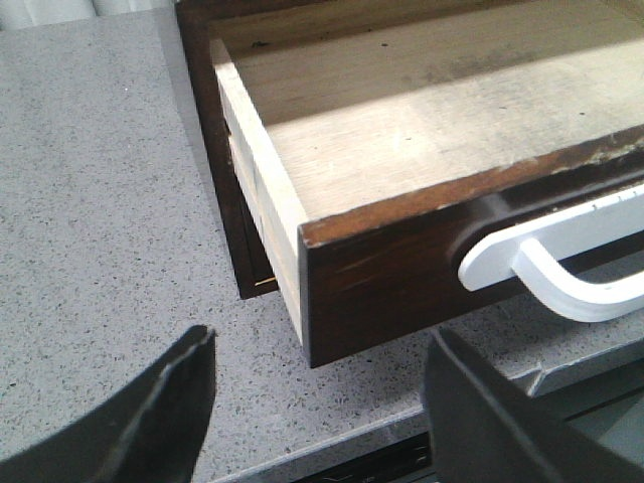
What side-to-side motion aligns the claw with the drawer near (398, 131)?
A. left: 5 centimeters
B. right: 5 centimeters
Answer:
B
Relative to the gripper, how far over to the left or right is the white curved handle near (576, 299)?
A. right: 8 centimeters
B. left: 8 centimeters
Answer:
A
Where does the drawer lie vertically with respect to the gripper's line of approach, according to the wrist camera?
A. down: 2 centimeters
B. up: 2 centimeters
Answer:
B
